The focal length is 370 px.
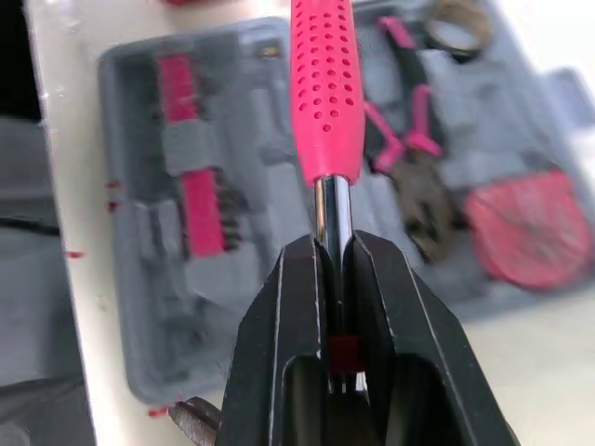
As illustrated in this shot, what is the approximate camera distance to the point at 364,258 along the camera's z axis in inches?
3.00

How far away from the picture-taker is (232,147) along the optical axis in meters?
0.20

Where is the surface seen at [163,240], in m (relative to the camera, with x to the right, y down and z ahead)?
(-0.072, 0.010, 0.190)

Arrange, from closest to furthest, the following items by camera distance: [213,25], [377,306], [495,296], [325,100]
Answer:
[377,306], [325,100], [495,296], [213,25]

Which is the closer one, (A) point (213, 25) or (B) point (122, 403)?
(B) point (122, 403)

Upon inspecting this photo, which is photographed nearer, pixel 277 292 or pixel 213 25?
pixel 277 292

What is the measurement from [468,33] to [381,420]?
0.748 ft

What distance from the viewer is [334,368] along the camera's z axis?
2.87 inches

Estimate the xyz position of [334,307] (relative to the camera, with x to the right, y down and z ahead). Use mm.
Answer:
(8, 19, 81)

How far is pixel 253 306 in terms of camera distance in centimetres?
6.7

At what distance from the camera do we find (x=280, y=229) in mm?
187

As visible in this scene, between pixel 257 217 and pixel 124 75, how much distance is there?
0.11 meters

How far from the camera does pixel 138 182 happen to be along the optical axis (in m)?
0.20

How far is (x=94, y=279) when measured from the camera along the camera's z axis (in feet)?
0.64

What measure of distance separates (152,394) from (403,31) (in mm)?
239

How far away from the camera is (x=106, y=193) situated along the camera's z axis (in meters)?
0.21

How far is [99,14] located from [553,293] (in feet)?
1.06

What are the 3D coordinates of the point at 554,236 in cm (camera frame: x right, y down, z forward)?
(12.9, 0.7, 18.1)

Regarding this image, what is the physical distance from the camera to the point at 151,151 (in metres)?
0.21

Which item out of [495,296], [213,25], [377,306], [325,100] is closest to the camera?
[377,306]

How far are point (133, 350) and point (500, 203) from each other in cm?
19.9

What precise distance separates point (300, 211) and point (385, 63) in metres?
0.10

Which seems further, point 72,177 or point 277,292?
point 72,177
